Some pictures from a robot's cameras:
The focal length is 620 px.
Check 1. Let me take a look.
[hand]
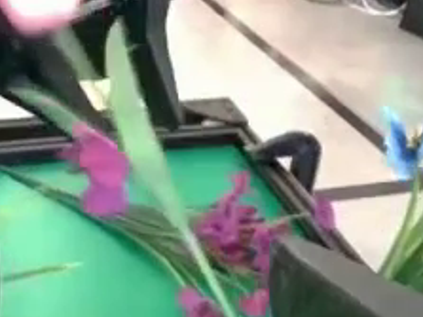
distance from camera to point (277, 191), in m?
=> about 0.61 m
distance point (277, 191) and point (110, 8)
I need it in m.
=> about 0.33 m
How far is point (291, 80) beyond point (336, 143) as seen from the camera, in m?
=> about 0.43 m
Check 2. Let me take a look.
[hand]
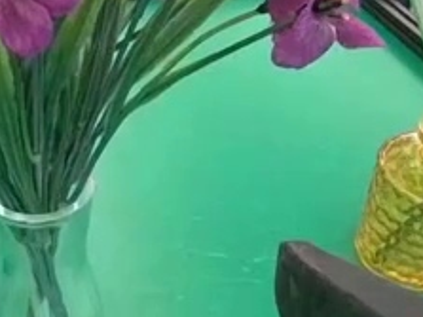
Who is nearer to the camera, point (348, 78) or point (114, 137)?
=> point (114, 137)
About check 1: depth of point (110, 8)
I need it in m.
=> about 0.33 m
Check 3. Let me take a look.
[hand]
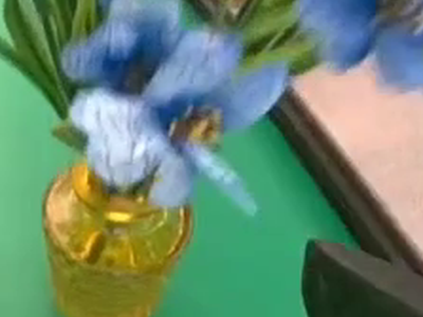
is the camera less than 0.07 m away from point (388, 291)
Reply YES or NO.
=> NO
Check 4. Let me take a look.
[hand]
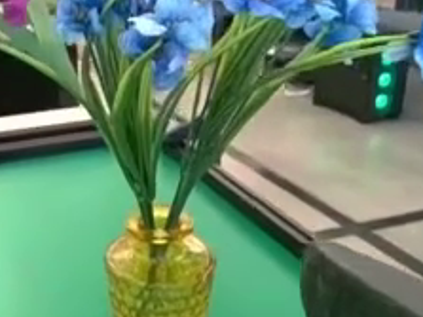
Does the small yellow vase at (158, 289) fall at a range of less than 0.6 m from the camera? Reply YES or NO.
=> YES
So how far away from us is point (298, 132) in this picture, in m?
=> about 3.33 m
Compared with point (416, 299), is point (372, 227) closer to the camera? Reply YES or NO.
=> NO
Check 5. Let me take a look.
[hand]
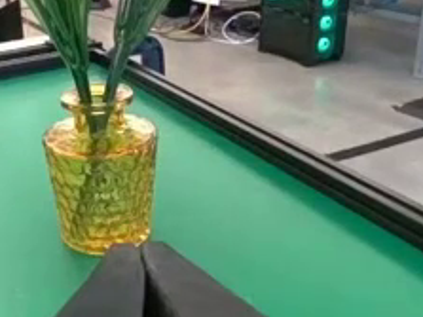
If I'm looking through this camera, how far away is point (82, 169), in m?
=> about 0.37 m
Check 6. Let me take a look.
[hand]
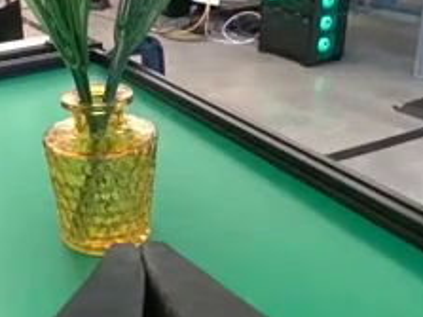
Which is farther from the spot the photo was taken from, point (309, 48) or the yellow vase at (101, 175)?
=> point (309, 48)
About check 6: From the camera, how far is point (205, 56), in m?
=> about 3.69 m
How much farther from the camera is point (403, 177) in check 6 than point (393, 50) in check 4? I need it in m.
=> 1.99 m
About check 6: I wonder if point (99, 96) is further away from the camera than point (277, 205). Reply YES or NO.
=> NO
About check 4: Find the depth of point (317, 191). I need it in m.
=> about 2.67 m
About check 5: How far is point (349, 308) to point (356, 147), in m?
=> about 2.23 m
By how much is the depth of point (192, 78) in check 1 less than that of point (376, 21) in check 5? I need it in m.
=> 1.45 m
